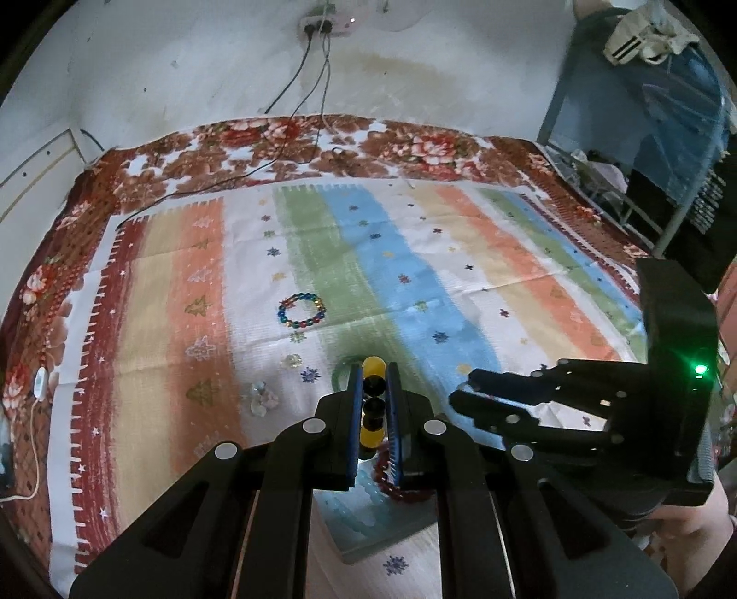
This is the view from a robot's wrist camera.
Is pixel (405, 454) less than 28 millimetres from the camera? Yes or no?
no
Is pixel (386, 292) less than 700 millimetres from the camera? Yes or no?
yes
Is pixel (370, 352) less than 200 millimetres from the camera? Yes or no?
no
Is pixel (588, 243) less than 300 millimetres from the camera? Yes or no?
no
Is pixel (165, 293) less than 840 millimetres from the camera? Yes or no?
yes
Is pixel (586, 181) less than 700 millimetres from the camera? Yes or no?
no
